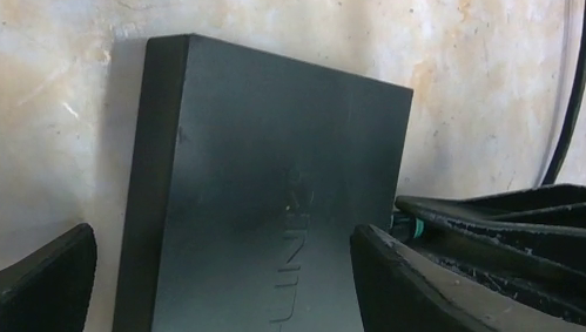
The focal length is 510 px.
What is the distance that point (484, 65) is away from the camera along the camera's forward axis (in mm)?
275

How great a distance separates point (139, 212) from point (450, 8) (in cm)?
17.9

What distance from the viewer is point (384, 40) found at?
22.1cm

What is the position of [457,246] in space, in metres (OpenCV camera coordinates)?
(0.066, 0.033, 0.216)

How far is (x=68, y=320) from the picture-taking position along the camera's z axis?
0.116m

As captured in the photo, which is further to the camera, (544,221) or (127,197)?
(544,221)

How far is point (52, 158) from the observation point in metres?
0.135

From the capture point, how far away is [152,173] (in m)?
0.141

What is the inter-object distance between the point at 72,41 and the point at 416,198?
0.162 m

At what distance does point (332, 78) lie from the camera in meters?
0.168

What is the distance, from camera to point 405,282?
10.8cm

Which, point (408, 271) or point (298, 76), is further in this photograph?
point (298, 76)

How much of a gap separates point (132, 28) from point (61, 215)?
5.9 cm

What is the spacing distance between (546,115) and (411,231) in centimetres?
15.8

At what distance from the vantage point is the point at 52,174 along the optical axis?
0.446 feet

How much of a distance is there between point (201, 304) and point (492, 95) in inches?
8.14

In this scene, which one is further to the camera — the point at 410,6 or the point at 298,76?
the point at 410,6

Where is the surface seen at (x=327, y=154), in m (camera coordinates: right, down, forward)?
(0.011, -0.004, 0.172)

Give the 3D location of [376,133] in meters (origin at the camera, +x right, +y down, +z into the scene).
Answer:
(0.029, -0.012, 0.187)

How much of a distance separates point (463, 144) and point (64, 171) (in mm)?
204

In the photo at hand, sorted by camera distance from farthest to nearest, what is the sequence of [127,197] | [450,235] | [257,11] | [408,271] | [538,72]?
[538,72], [450,235], [257,11], [127,197], [408,271]

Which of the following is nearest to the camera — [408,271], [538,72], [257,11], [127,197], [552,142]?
[408,271]

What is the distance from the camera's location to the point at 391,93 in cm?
18.9
